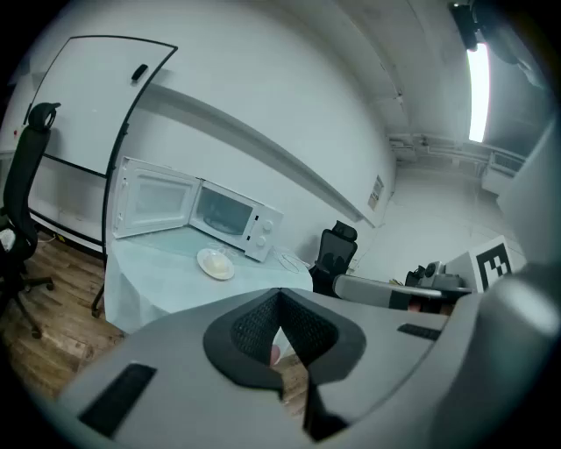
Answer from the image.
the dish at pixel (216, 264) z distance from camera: 15 in
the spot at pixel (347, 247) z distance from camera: 58 in
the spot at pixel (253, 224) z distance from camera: 23 in
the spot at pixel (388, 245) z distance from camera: 80 in
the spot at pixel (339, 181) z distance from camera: 57 in
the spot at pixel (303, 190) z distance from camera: 56 in
